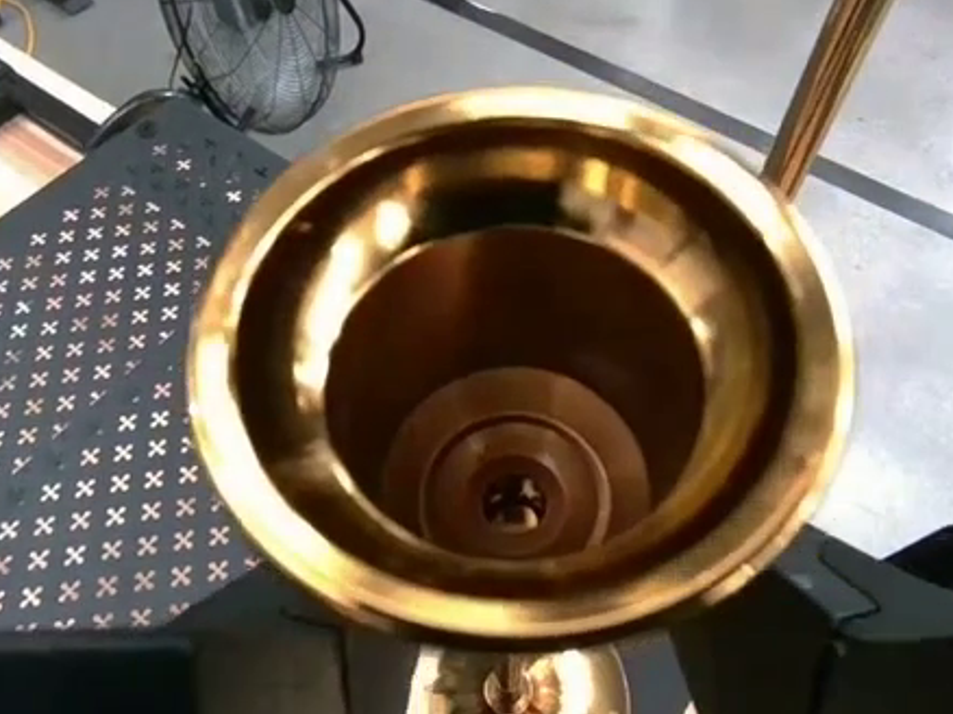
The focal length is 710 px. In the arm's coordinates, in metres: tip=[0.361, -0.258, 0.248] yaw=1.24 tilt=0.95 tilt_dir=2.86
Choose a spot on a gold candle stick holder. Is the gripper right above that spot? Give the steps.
Gold candle stick holder: pixel (512, 353)
Spot straight below the gripper: (548, 477)
Offset right in the picture ≈ -0.004 m
Offset up in the picture ≈ 0.007 m
Picture right, in the arm's axes = (cos(yaw), sin(yaw)) = (cos(1.24), sin(1.24)) = (0.325, 0.946)
Picture up, in the arm's axes = (-sin(yaw), cos(yaw)) = (-0.946, 0.325)
Move = offset right × picture right + offset up × picture up = -0.004 × (0.325, 0.946) + 0.007 × (-0.946, 0.325) = (-0.008, -0.002) m
New position = tip + move = (0.361, -0.258) + (-0.008, -0.002) = (0.353, -0.260) m
Length of the move = √((-0.008)² + (-0.002)²) = 0.008 m
Lined up (within 0.02 m)? 0.008 < 0.02, so yes
